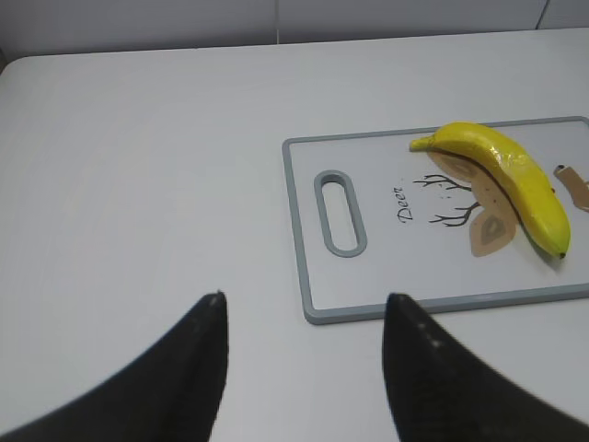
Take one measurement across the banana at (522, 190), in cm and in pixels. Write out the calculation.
Real span ≈ 15.9 cm
Edges: (439, 128), (568, 225)
Span in the image = √((568 - 439)² + (225 - 128)²) = 161 px
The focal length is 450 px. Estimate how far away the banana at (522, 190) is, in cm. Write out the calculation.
Distance from the camera = focal length × real span / span in the image = 450 × 15.9 / 161 = 44.4 cm
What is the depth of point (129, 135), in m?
0.532
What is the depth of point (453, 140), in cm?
47.6
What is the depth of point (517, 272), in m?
0.395
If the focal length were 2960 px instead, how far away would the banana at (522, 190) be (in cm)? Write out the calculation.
Distance from the camera = focal length × real span / span in the image = 2960 × 15.9 / 161 = 292.3 cm
